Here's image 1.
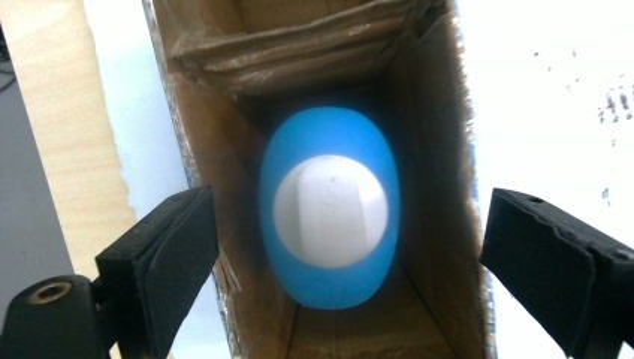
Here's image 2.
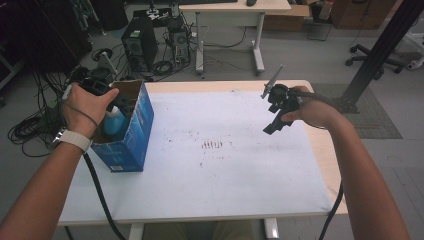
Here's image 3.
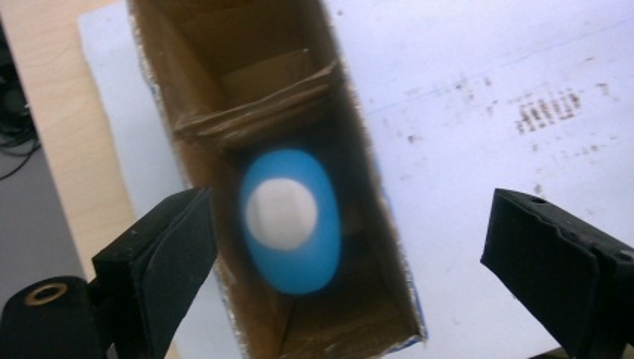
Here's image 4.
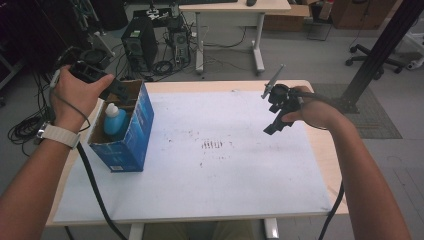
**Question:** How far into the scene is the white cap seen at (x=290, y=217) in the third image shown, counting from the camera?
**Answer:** About 0.148 m from the camera.

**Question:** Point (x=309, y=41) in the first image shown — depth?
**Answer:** Its depth is about 0.134 m.

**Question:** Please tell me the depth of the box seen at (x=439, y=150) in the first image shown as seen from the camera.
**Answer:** Roughly 0.135 m from the viewpoint.

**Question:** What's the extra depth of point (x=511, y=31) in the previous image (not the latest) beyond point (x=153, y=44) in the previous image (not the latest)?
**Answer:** Point (x=511, y=31) in the previous image (not the latest) sits 0.152 m further back.

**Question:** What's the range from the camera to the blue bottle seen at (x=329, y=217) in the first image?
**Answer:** Roughly 0.089 m from the viewpoint.

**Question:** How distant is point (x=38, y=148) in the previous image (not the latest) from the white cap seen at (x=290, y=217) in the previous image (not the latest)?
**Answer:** It comes to 1.264 m.

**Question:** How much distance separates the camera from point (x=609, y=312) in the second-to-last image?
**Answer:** The depth is 0.061 m.

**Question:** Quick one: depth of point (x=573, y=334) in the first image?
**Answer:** That's 0.066 m.

